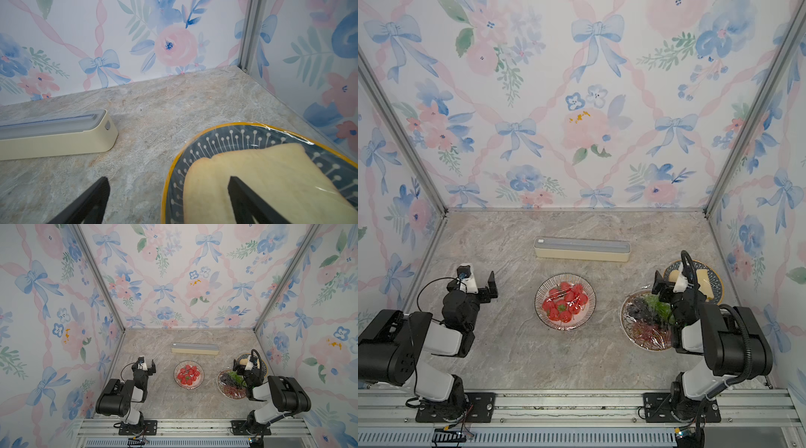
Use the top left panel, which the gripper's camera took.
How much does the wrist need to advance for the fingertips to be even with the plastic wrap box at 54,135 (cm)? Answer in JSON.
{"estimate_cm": 11.3}
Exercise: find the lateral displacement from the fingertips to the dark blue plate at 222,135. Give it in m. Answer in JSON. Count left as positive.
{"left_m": -0.076}
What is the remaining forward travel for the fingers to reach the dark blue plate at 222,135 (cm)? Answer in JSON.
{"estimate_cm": 9.3}
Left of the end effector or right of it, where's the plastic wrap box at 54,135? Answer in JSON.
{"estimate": "left"}
